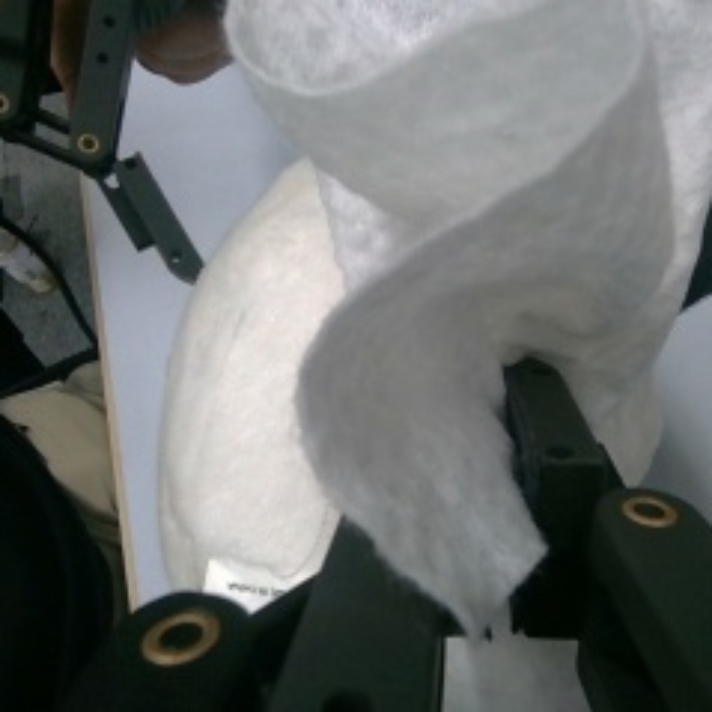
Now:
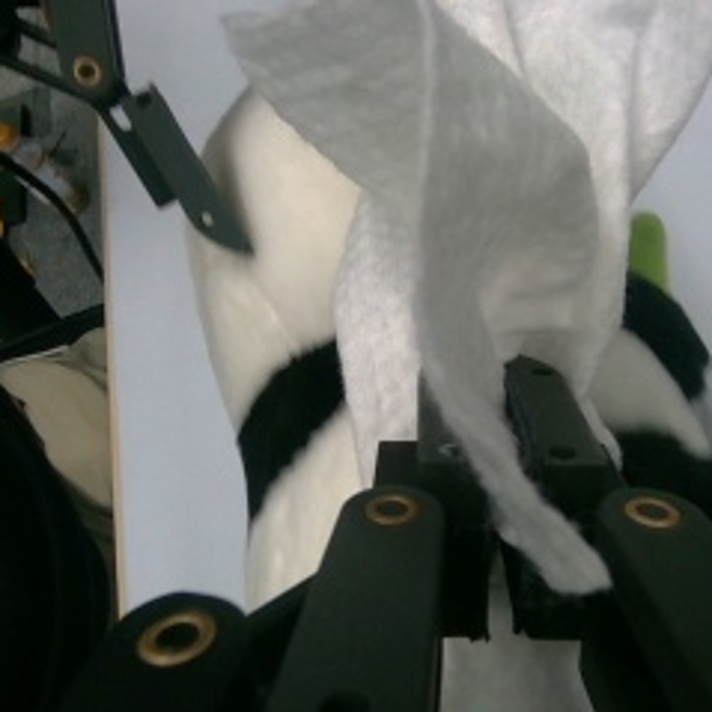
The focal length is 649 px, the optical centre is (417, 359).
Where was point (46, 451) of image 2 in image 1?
[49, 466]
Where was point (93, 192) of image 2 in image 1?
[71, 262]
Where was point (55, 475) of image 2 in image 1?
[59, 488]
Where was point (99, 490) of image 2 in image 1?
[101, 498]
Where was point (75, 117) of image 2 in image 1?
[46, 200]
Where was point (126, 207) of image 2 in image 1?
[111, 240]
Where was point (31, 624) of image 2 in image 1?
[48, 614]
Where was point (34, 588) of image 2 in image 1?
[48, 583]
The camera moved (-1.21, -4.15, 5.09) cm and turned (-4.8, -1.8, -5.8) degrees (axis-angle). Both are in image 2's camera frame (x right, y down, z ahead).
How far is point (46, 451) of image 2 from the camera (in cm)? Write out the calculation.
In image 1: (49, 466)
Lens distortion: small
With the camera's turn undone = (49, 466) rotated by (4.8, 1.8, 5.8) degrees = (72, 374)
Shift in y = 374 - 451 = -77 px
Pixels from centre = 374 - 359 = 15 px
Depth = (focal length × move down - pixels from centre × move ahead) / shift = (649 × (-4.15) - 15 × 5.09) / (-77) = (-2693.35 - 76.35) / (-77) = -2769.7 / (-77) = 36.0 cm
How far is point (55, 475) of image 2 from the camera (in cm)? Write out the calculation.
In image 1: (59, 488)
Lens distortion: small
With the camera's turn undone = (59, 488) rotated by (4.8, 1.8, 5.8) degrees = (81, 396)
Shift in y = 396 - 475 = -79 px
Pixels from centre = 396 - 359 = 37 px
Depth = (focal length × move down - pixels from centre × move ahead) / shift = (649 × (-4.15) - 37 × 5.09) / (-79) = (-2693.35 - 188.33) / (-79) = -2881.68 / (-79) = 36.5 cm
